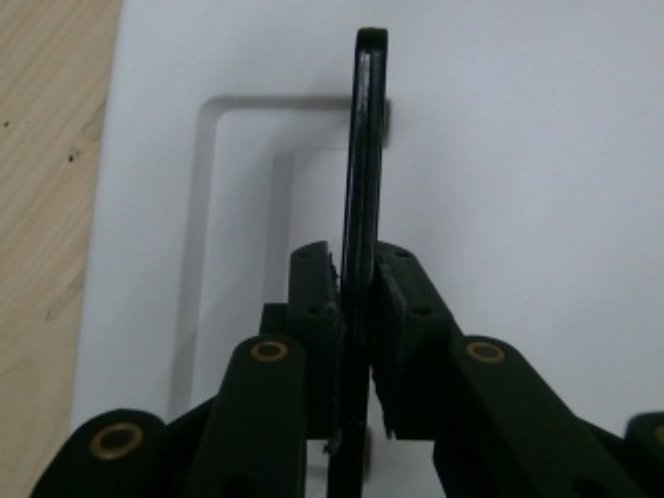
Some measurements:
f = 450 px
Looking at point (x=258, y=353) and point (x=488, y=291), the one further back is point (x=488, y=291).
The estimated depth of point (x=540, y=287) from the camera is 0.129 meters.
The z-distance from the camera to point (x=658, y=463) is 0.055 meters.
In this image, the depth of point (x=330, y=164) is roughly 0.136 meters.
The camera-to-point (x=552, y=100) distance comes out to 0.132 meters.
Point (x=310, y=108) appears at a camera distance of 0.139 meters.
